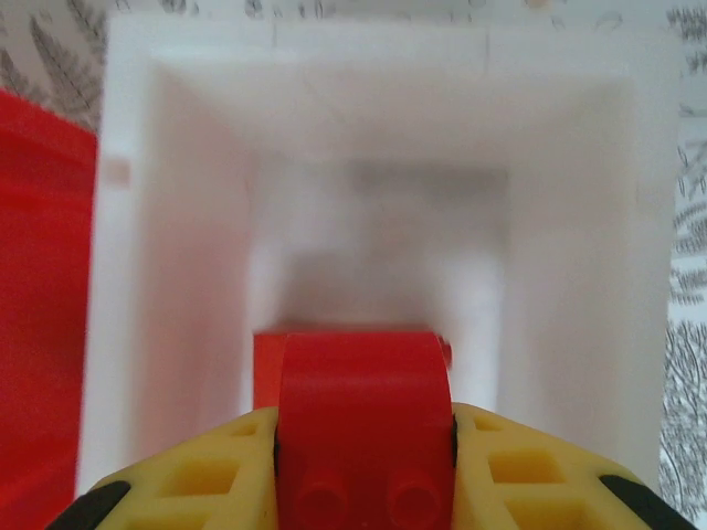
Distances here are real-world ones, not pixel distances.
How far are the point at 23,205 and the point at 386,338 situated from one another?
3.92 inches

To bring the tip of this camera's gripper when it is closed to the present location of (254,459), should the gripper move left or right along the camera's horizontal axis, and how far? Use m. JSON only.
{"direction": "left", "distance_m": 0.017}

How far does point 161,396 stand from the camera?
102 millimetres

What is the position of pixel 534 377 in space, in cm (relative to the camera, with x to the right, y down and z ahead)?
(5.6, 3.6, 13.6)

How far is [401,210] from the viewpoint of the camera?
0.537ft

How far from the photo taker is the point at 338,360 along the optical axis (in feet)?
0.275

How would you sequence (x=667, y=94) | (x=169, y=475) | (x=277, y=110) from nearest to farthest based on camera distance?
(x=169, y=475) < (x=667, y=94) < (x=277, y=110)

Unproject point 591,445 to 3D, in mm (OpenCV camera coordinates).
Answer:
(54, 41, 98)

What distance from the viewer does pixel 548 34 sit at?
0.290 ft

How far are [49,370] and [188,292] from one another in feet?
0.151

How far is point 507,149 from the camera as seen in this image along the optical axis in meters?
0.133

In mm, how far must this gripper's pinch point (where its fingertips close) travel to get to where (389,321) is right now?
72

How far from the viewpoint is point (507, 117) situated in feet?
0.357

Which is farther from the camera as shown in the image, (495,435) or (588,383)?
(588,383)

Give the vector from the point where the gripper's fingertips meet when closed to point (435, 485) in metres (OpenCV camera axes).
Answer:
(0.012, 0.002, -0.021)

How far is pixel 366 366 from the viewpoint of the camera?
0.271 ft

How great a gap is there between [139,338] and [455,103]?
9.1 centimetres

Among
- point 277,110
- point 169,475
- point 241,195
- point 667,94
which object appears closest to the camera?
point 169,475

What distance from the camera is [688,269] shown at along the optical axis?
16.1 cm

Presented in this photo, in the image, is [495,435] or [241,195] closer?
[495,435]

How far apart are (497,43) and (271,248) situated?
4.19 inches

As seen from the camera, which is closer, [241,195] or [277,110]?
[277,110]

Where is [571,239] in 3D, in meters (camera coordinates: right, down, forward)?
(0.056, -0.007, 0.112)

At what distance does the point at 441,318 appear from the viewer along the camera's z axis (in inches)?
6.40

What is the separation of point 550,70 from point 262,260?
0.378ft

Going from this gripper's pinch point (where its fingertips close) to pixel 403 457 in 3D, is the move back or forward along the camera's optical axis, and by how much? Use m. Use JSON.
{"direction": "back", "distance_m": 0.019}

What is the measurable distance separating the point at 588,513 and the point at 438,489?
2.4 centimetres
